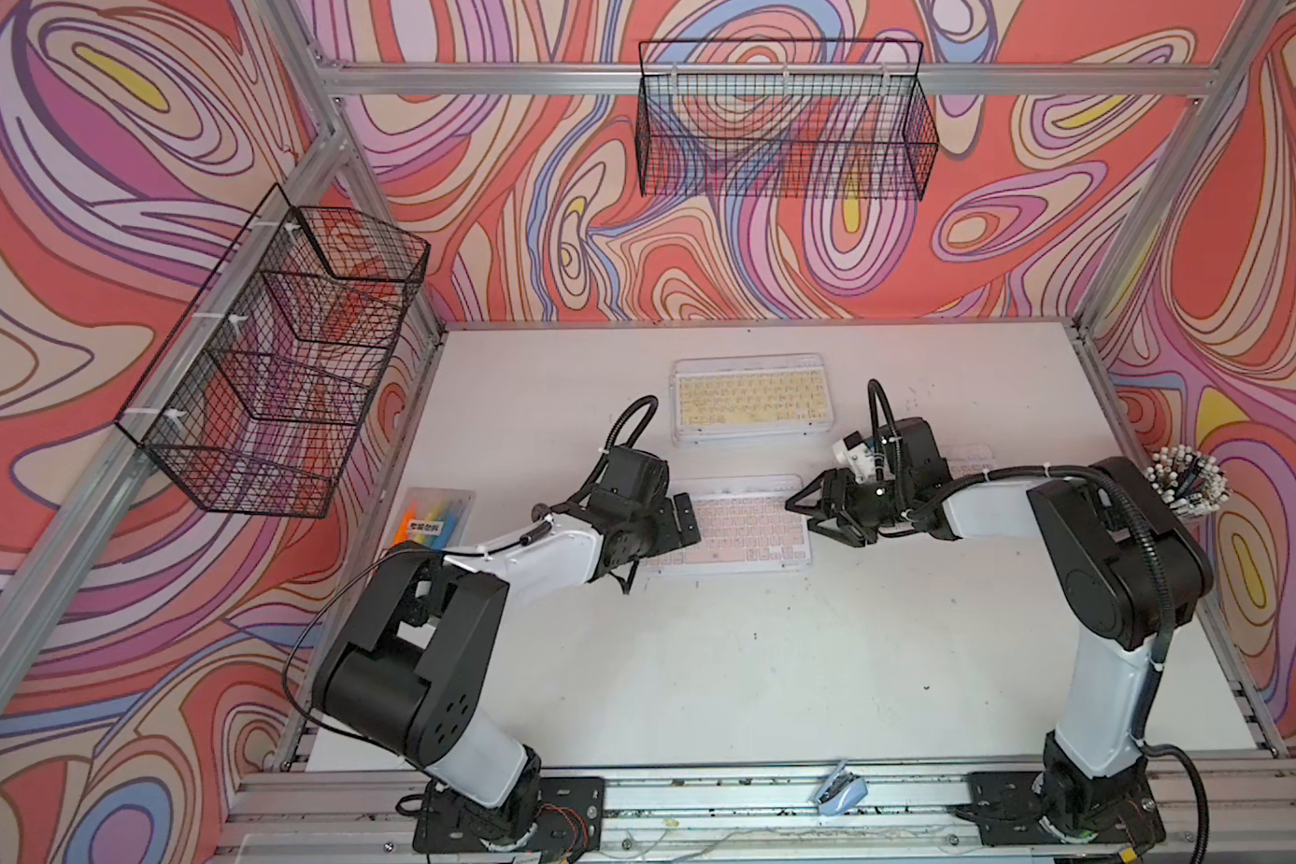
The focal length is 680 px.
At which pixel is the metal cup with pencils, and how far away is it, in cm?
(1189, 479), 84.4 cm
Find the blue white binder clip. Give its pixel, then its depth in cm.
(842, 791), 74.9 cm
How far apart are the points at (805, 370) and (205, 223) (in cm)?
81.0
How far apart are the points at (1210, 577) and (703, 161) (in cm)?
81.2
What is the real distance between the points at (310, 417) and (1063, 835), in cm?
93.5
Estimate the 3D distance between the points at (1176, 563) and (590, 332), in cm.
96.5
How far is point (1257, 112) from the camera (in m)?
0.863
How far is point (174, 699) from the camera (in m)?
0.687
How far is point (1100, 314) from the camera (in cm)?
122.1
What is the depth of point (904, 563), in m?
0.939
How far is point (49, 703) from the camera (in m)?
0.571
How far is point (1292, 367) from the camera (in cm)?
80.6
